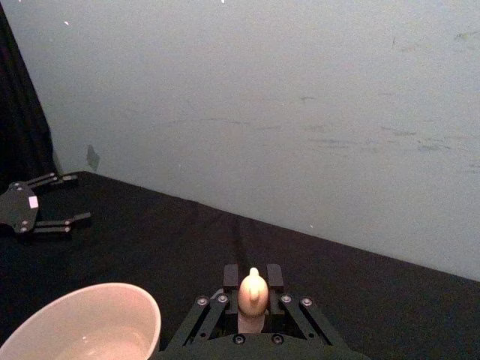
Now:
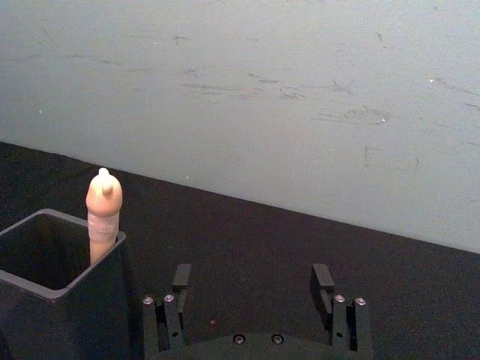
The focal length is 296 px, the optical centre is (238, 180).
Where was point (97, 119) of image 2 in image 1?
[227, 171]
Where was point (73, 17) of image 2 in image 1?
[210, 88]
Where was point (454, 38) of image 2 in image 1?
out of view
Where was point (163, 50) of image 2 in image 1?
[290, 110]
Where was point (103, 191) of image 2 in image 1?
moved
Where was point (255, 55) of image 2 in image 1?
[388, 108]
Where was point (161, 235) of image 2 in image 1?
[295, 289]
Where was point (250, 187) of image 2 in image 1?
[381, 240]
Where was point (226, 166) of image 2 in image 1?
[355, 217]
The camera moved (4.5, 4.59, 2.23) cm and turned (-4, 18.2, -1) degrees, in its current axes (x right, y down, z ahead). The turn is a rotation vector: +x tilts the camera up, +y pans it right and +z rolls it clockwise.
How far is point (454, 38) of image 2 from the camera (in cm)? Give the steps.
In image 1: out of view, so can't triangulate
Depth: about 30.9 cm
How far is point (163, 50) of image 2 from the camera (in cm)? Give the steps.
In image 1: (290, 110)
Lens distortion: small
With the camera's turn undone = (290, 110) rotated by (4, -18.2, 1) degrees = (197, 88)
Parallax in y = 88 - 50 = 38 px
Pixels from centre = 88 - 180 = -92 px
Depth = (focal length * move down - pixels from centre * move ahead) / parallax = (296 * 4.59 - (-92) * 2.23) / 38 = (1358.64 - (-205.16)) / 38 = 1563.8 / 38 = 41.2 cm
